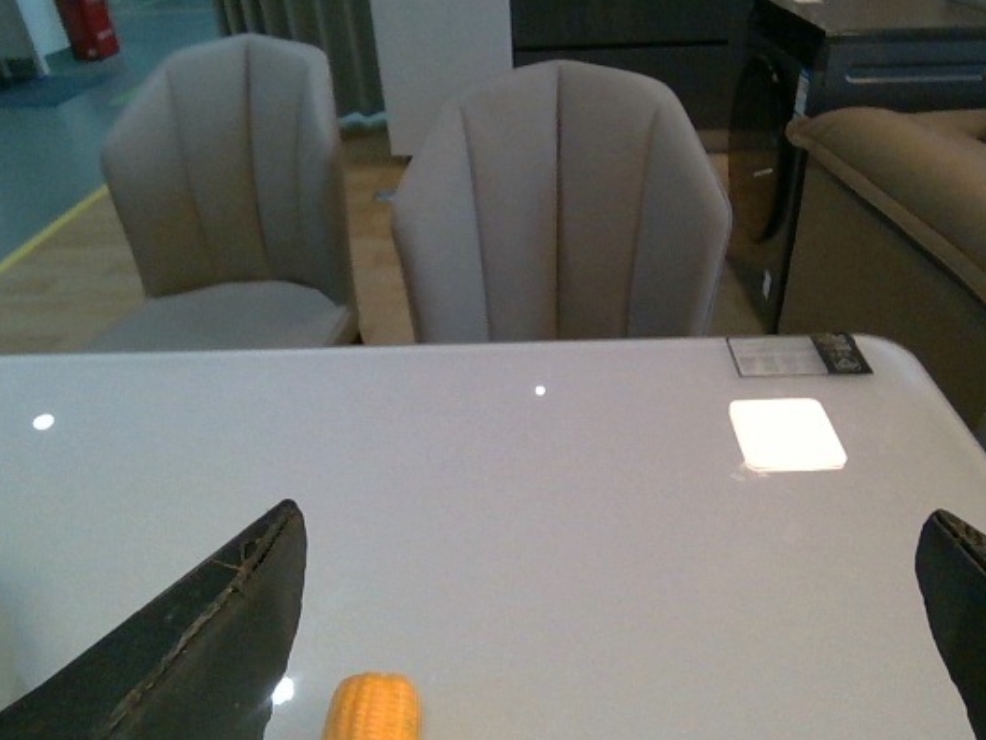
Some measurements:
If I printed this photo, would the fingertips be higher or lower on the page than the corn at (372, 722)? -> In the photo, the fingertips appear higher than the corn at (372, 722).
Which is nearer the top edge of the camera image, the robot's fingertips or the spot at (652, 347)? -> The spot at (652, 347) is nearer the top of the camera image than the robot's fingertips.
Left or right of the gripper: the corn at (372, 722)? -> Going by the photo, left.
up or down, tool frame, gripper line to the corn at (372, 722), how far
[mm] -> Estimate: 279 mm down.
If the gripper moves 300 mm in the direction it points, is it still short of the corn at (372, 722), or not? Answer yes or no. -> no
